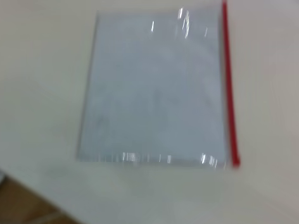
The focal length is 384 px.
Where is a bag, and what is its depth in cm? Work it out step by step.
Location: (155, 88)
Edges: (85, 95), (230, 83)
Apparent size = √((230 - 85)² + (95 - 83)²) = 145 px
Actual size ≈ 22.9 cm
Depth = focal length × actual size / apparent size = 384 × 22.9 / 145 = 60.6 cm
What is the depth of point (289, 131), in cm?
56.2
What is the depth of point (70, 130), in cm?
59.5
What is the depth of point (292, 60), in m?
0.621
